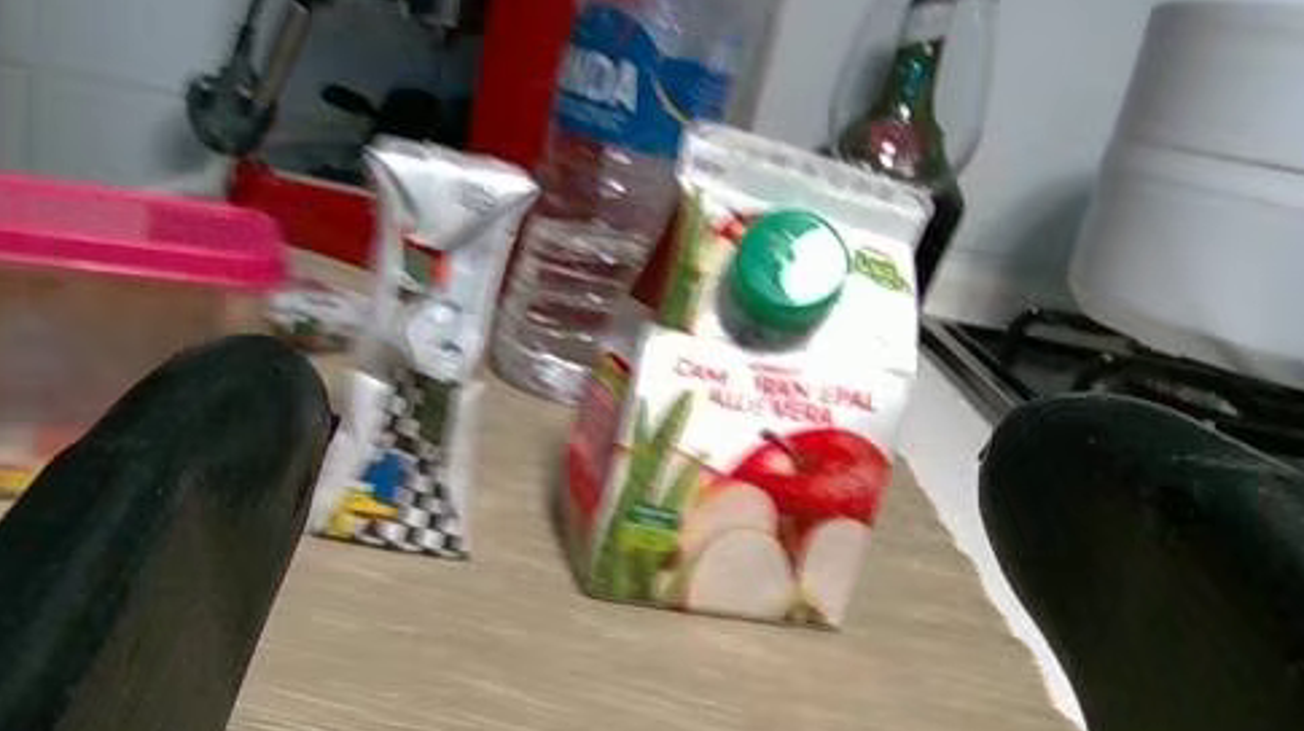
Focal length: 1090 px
Query: Tell me how far into the scene the juice carton sits, measured from the camera.
Result: 26.7 cm
Query: Tell me the actual length of the juice carton.
Result: 12.0 cm
Query: Quick one: is the juice carton under 4 cm wide? True or false?
Result: false
